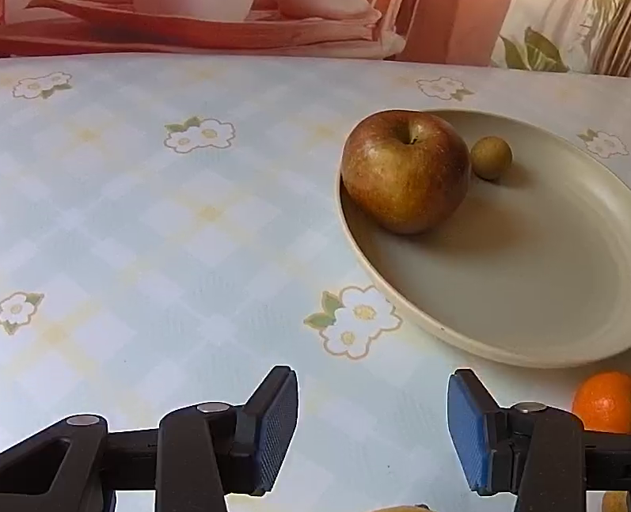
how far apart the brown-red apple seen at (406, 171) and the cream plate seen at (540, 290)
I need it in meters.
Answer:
0.100
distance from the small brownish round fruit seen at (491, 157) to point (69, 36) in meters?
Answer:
0.416
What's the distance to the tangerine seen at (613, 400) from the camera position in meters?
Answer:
0.226
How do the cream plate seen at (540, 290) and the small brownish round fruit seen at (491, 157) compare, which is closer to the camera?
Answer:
cream plate
